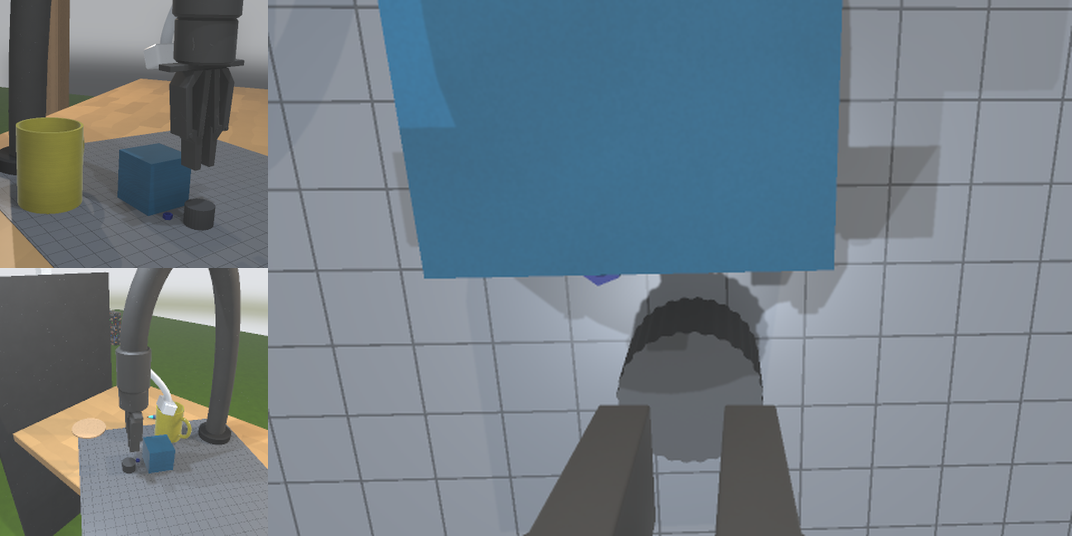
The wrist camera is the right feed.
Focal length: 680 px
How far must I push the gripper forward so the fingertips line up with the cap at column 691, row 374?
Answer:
Approximately 0.041 meters
